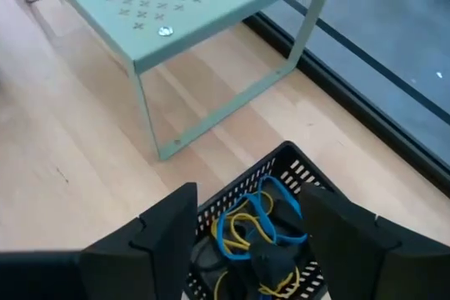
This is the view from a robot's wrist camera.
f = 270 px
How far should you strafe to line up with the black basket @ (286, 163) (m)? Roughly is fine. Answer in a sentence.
The left/right gap between the gripper fingers and the black basket @ (286, 163) measures 0.05 m right.
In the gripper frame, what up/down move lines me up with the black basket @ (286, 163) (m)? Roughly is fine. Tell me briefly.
Shift 0.05 m down.
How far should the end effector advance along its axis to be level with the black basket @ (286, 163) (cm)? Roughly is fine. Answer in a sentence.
Depth-wise, along the approach, the black basket @ (286, 163) lies in front of the fingers by 15 cm.
